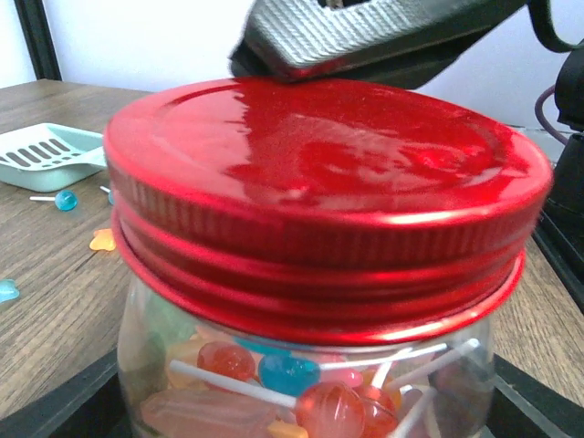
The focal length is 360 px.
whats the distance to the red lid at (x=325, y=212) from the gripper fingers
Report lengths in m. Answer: 0.066 m
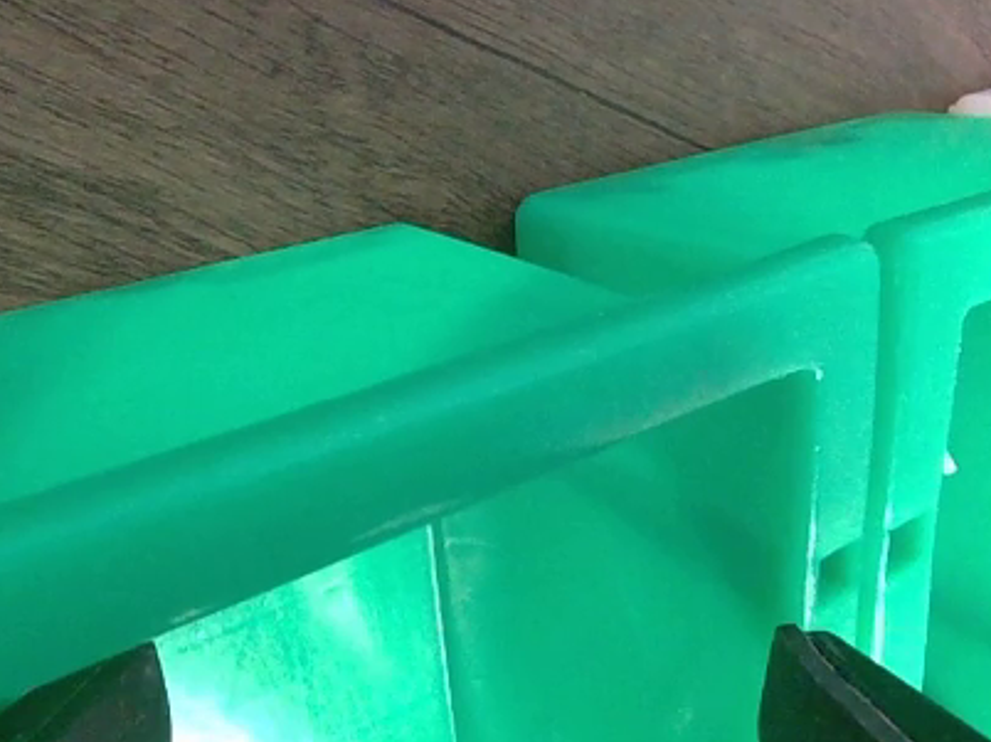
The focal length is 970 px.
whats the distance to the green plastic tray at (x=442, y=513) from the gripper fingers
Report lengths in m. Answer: 0.033 m
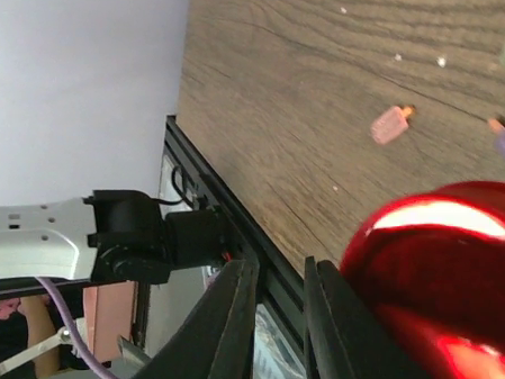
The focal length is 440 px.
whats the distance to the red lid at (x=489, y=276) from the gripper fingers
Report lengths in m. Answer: 0.044 m
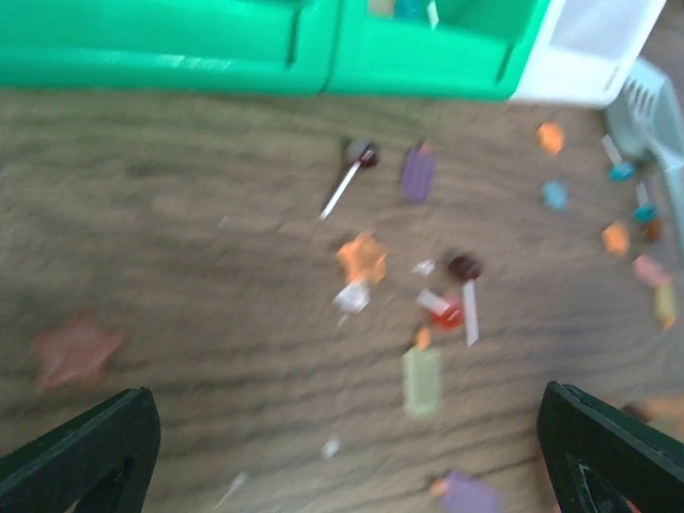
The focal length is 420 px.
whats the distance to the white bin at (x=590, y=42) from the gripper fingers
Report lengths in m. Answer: 0.317 m
